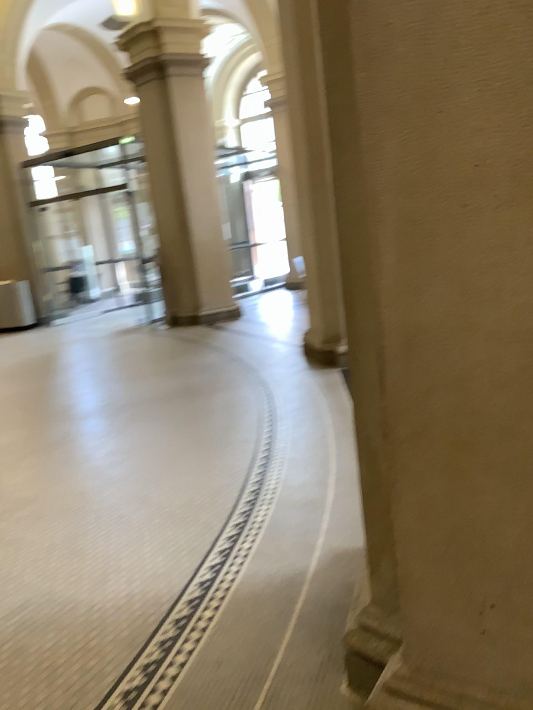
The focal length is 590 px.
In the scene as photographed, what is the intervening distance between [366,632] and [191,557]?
1.15 meters

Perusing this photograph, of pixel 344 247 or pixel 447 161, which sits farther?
pixel 344 247

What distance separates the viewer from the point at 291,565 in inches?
101

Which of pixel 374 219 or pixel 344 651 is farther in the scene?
pixel 344 651

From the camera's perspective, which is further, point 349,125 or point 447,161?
point 349,125

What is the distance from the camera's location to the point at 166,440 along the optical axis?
437cm

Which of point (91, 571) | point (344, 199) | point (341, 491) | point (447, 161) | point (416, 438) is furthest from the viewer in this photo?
point (341, 491)

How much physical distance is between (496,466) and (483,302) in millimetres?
362

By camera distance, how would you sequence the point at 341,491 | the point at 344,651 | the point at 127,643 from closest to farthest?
the point at 344,651, the point at 127,643, the point at 341,491

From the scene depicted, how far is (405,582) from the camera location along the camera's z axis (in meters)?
1.48

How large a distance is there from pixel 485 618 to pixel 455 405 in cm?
53

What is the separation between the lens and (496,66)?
3.67 ft

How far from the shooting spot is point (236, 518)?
3.07 m

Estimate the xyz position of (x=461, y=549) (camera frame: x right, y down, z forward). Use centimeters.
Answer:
(45, 46, 139)

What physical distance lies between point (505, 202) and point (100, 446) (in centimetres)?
379

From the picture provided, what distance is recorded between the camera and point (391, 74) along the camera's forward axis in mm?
1221

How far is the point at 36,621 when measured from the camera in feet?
7.86

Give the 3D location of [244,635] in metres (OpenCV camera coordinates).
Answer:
(-0.08, 1.03, 2.16)

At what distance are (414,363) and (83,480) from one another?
3.01 meters

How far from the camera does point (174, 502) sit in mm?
3354

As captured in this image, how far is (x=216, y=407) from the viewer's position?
196 inches

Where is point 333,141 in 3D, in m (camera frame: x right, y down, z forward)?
(0.17, -0.55, 1.55)

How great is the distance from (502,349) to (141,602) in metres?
1.88
